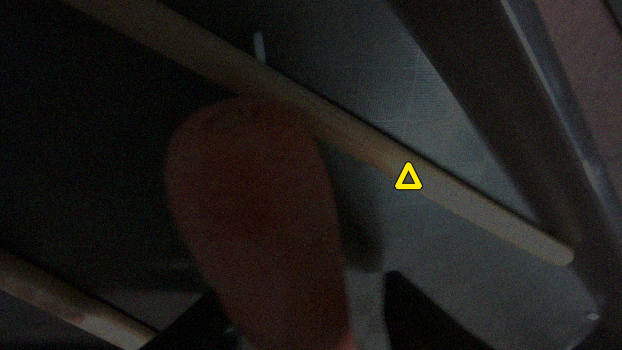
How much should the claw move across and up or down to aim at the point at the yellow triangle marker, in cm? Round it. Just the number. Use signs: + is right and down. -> [3, -4]
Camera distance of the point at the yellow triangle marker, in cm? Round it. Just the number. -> 8
